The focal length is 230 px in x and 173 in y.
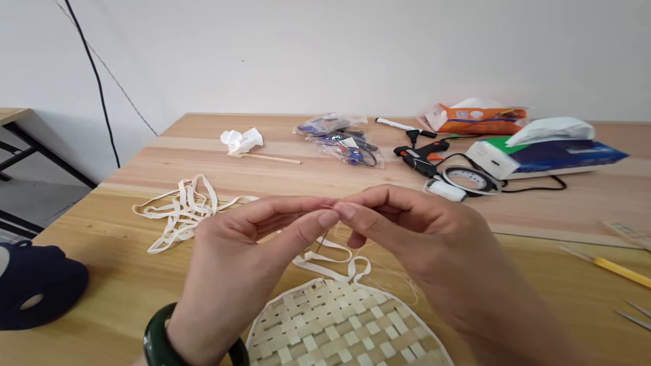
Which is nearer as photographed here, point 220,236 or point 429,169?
point 220,236

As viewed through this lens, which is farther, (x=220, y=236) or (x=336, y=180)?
(x=336, y=180)

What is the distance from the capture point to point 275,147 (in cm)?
53.1

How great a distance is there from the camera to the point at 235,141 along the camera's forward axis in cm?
48.6

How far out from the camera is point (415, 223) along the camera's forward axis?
178 millimetres

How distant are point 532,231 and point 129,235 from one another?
24.62 inches

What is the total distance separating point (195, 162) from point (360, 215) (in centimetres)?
45.7

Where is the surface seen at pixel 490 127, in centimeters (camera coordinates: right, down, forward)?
(36.3, -17.5, 59.5)

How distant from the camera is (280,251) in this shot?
139mm

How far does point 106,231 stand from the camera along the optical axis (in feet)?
1.13

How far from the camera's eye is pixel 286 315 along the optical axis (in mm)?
299

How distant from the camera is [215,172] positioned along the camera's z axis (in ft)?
1.50

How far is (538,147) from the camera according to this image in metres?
0.49

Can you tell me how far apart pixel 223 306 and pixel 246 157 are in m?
0.43

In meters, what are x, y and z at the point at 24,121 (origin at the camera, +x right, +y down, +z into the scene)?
(-1.291, -0.333, 0.697)

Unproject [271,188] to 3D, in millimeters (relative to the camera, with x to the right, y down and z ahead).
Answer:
(-103, 14, 435)

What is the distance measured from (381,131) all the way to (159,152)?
569 mm

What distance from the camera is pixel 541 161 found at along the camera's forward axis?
487 millimetres

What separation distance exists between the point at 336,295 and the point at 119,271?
0.30 m

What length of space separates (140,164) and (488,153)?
2.367 feet
